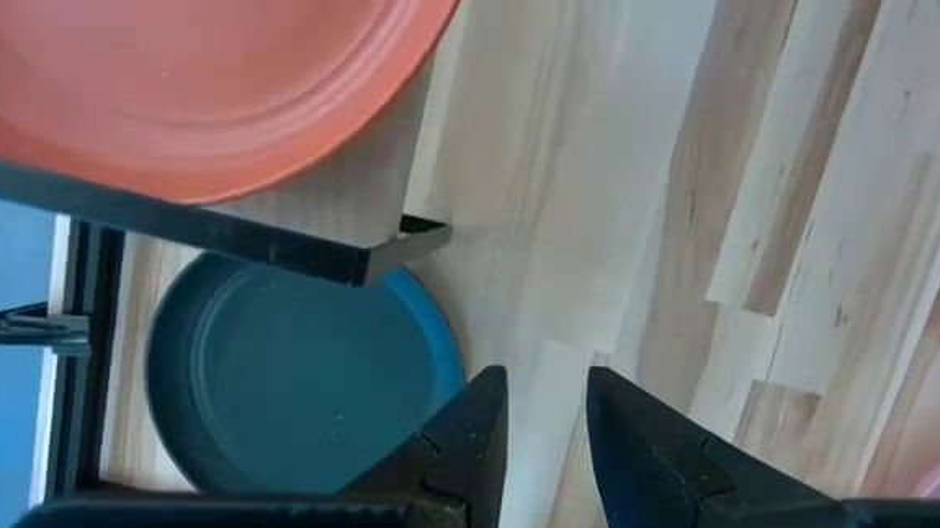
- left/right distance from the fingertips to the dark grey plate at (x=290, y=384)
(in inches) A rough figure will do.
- About 6 in to the left, I think.
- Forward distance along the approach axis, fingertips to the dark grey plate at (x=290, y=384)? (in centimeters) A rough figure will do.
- 21 cm more.
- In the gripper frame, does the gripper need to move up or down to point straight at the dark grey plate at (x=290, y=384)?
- The gripper should go down.
